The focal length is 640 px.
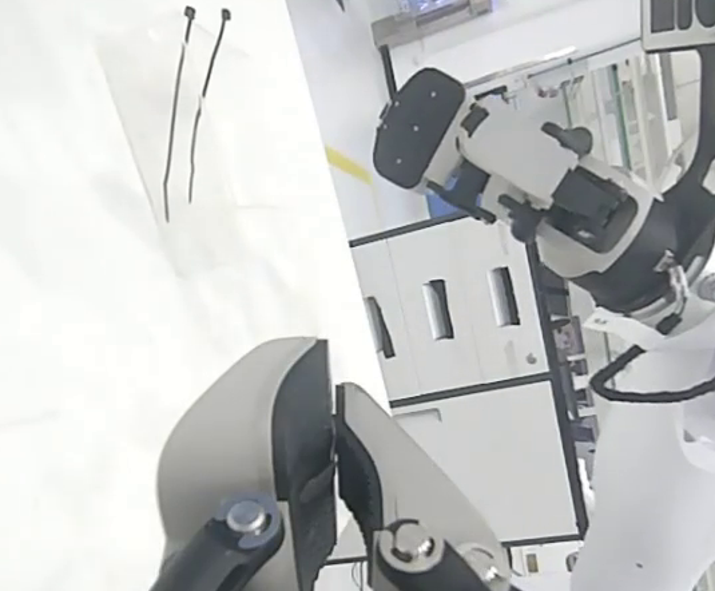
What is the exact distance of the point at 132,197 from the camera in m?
0.296

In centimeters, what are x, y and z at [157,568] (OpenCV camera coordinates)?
(-8.3, 11.4, 23.0)

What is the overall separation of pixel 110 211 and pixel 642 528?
0.341m

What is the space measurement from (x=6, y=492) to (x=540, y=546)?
4.686 ft

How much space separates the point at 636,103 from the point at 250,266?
5.427 m

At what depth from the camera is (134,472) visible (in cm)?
23.7

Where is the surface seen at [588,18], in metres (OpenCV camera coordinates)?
(1.397, -1.645, 3.985)

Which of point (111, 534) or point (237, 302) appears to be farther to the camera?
point (237, 302)

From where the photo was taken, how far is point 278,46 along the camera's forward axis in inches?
23.70

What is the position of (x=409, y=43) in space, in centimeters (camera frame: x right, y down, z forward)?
(33.7, -161.7, 423.9)

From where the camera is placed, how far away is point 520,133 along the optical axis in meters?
0.268

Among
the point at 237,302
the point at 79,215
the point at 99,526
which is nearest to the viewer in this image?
the point at 99,526

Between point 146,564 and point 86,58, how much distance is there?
230mm

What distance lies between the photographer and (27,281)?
0.214 metres

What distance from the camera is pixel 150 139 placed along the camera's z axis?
32.6 cm

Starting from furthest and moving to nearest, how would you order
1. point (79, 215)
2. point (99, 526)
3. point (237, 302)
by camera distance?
1. point (237, 302)
2. point (79, 215)
3. point (99, 526)

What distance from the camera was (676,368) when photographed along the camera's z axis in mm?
326

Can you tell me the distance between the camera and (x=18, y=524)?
17.7 centimetres

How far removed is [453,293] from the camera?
1.192 m

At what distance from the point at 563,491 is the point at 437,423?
11.80 inches

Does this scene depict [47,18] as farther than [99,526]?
Yes

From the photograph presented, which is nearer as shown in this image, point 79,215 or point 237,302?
point 79,215

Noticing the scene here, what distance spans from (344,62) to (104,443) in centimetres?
358.9
